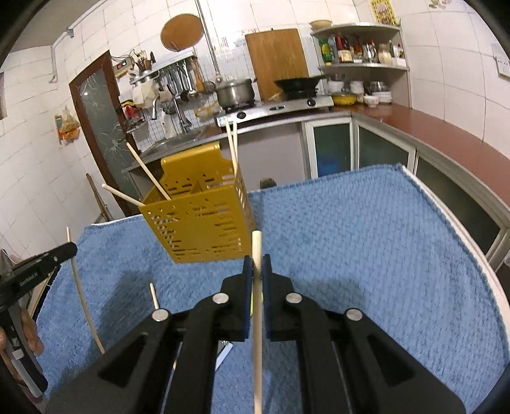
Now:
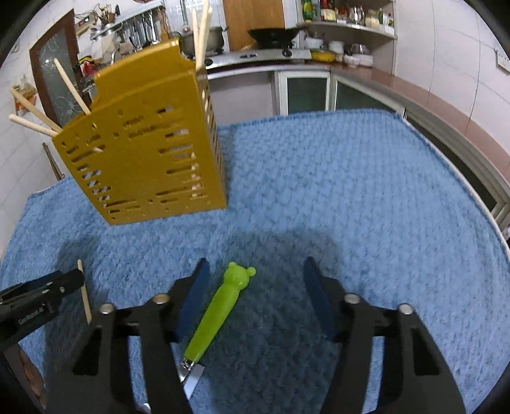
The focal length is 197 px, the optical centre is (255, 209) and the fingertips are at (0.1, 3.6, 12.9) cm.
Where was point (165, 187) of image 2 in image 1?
[217, 243]
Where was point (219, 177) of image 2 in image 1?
[251, 238]
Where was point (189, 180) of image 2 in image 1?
[233, 240]
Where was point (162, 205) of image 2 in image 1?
[215, 254]
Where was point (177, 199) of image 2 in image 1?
[224, 250]
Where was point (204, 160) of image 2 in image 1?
[242, 231]
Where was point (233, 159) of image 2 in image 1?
[262, 221]
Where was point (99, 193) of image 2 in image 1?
[172, 243]
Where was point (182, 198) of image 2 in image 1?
[228, 251]
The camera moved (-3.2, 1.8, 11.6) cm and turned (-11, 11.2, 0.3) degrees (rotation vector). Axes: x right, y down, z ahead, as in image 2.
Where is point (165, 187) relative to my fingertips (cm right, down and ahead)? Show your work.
In image 1: (217, 243)
Lens distortion: too large to triangulate
Depth ≈ 16.6 cm
Right of the camera ≈ -8.2 cm
Down from the camera ≈ -2.0 cm
Offset = (right, down, depth) − fingertips = (-8.2, -2.0, 16.6) − (0.1, 3.6, 12.9) = (-8.3, -5.6, 3.7) cm
Between the fingers? no
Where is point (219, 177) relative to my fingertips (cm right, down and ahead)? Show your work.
In image 1: (251, 238)
Lens distortion: too large to triangulate
Depth ≈ 17.1 cm
Right of the camera = (x − centre x) × depth ÷ focal length = (219 − 255) × 17.1 ÷ 197 = -3.1 cm
Down from the camera = (y − centre y) × depth ÷ focal length = (177 − 209) × 17.1 ÷ 197 = -2.8 cm
Offset = (right, down, depth) − fingertips = (-3.1, -2.8, 17.1) − (0.1, 3.6, 12.9) = (-3.2, -6.4, 4.2) cm
Between the fingers? no
